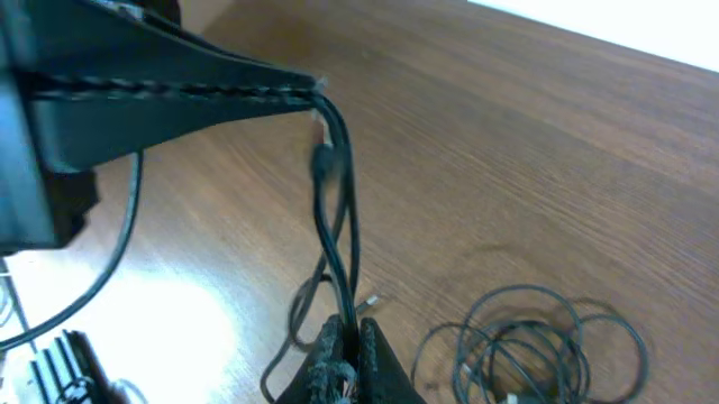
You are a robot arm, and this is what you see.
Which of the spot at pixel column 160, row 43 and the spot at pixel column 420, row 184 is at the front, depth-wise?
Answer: spot at pixel column 160, row 43
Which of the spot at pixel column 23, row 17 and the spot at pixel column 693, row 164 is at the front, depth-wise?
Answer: spot at pixel column 23, row 17
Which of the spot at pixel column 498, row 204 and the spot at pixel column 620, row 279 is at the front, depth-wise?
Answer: spot at pixel column 620, row 279
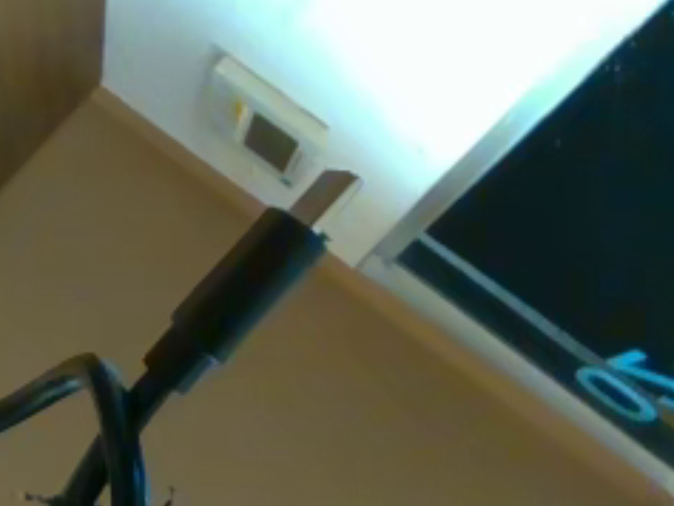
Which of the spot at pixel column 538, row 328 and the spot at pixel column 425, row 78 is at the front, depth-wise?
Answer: spot at pixel column 425, row 78
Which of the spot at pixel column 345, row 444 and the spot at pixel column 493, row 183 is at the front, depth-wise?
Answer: spot at pixel column 493, row 183
